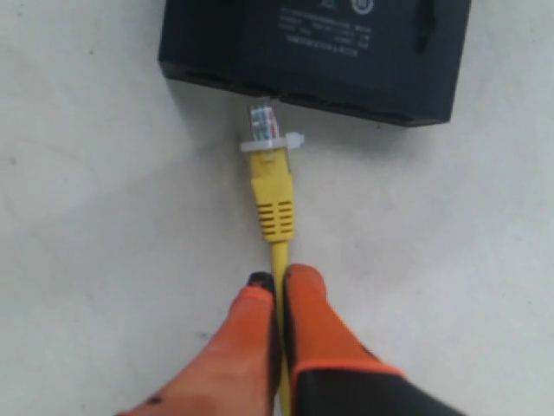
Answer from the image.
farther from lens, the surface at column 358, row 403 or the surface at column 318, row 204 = The surface at column 318, row 204.
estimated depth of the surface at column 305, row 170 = 0.140 metres.
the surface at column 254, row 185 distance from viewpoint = 0.112 metres.
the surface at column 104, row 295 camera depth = 0.129 metres.
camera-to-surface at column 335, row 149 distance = 0.142 metres.
